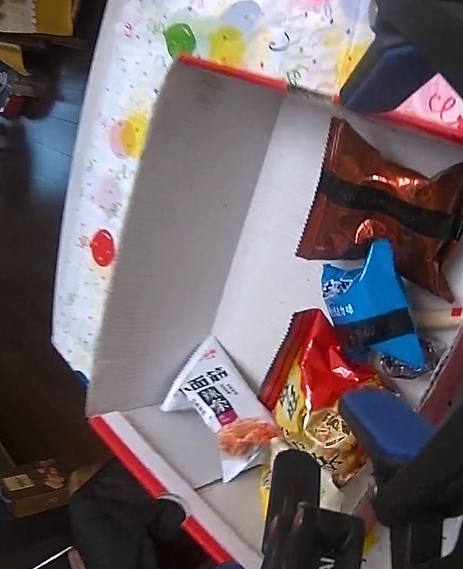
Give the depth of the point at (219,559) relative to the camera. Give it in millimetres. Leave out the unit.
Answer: 295
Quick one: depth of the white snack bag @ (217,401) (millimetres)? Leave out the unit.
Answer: 369
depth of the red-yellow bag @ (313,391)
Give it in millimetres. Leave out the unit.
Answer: 297
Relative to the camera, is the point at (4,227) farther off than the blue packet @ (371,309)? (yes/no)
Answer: yes
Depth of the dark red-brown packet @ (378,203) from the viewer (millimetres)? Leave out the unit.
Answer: 270
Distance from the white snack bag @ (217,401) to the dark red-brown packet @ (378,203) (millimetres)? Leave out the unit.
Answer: 187
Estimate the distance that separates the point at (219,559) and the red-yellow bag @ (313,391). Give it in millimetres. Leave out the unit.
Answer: 127
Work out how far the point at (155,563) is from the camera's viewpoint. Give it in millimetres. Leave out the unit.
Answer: 547
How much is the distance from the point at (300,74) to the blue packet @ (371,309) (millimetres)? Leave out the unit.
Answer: 196
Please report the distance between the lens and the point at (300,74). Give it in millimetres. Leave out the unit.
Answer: 358
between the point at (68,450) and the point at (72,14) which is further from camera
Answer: point at (68,450)
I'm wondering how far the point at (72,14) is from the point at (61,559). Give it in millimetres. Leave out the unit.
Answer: 2403
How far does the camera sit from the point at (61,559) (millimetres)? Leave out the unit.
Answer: 2052
